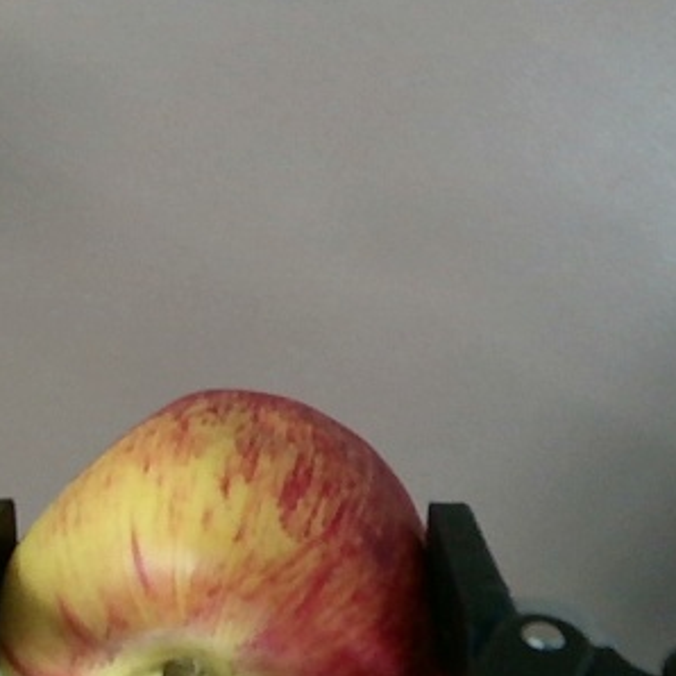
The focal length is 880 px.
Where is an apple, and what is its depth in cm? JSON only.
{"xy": [214, 602], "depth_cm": 11.9}
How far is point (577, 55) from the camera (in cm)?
41.2
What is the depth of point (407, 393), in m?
0.453
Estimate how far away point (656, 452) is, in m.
0.455
